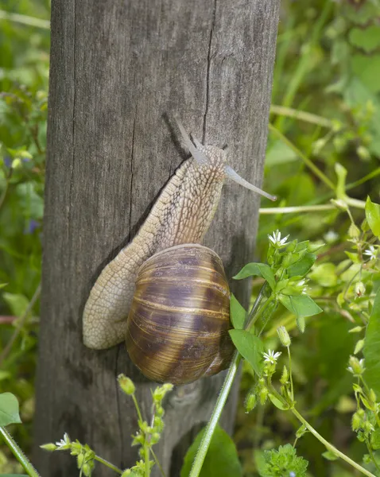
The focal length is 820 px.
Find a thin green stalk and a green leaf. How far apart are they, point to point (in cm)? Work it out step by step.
Thin green stalk: at (222, 395), depth ≈ 23.8 cm
Green leaf: at (249, 347), depth ≈ 23.2 cm
Offset across the image ≈ 1.6 cm
Depth offset = 23.8 - 23.2 = 0.6 cm
Total distance = sqrt(offset across the image^2 + depth offset^2) = sqrt(1.6^2 + 0.6^2) = 1.7 cm
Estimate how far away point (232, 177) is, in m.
0.25
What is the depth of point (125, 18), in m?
0.22
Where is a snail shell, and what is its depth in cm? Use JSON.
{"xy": [180, 316], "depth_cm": 23.3}
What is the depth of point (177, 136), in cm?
23.6
